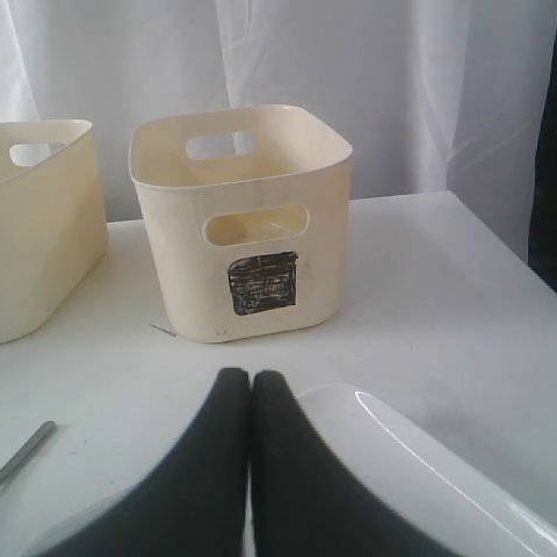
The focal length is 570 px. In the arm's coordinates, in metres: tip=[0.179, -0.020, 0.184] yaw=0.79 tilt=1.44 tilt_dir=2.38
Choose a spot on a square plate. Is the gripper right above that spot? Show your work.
Square plate: at (403, 454)
Spot straight below the gripper: below the image
Error right in the image ≈ 0.070 m
Error up in the image ≈ 0.162 m
Image right, in the arm's axes = (cos(yaw), sin(yaw)) = (cos(0.79), sin(0.79)) = (0.704, 0.710)
Image up, in the arm's axes = (-sin(yaw), cos(yaw)) = (-0.710, 0.704)
Move = error right * image right + error up * image up = 0.070 * (0.704, 0.710) + 0.162 * (-0.710, 0.704) = (-0.066, 0.164) m
New position = tip + move = (0.179, -0.020) + (-0.066, 0.164) = (0.113, 0.144) m
Distance to move = sqrt((-0.066)^2 + 0.164^2) = 0.177 m
Lined up (within 0.02 m)? 0.177 >= 0.02, so no
